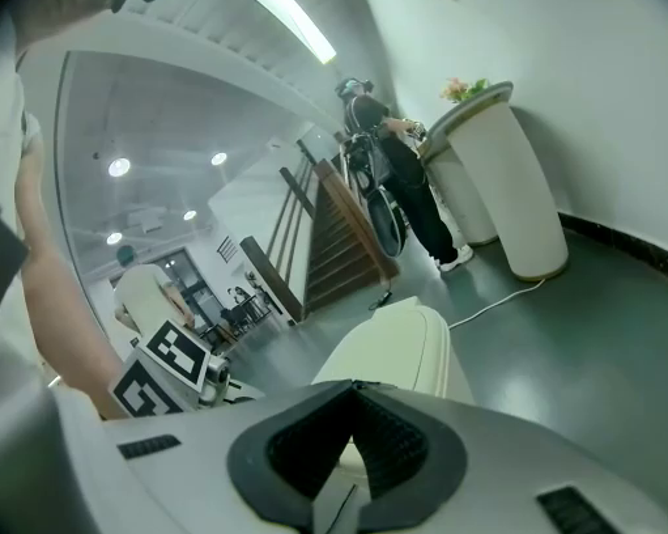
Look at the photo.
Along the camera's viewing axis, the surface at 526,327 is 0.52 m out.
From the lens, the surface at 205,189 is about 4.76 m away.
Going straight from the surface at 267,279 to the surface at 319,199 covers 3.07 m.
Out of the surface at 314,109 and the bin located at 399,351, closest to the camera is the bin located at 399,351.
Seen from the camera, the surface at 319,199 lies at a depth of 5.15 m.
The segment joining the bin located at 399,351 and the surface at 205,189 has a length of 6.18 m.
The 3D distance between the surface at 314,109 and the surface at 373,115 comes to 2.28 m.
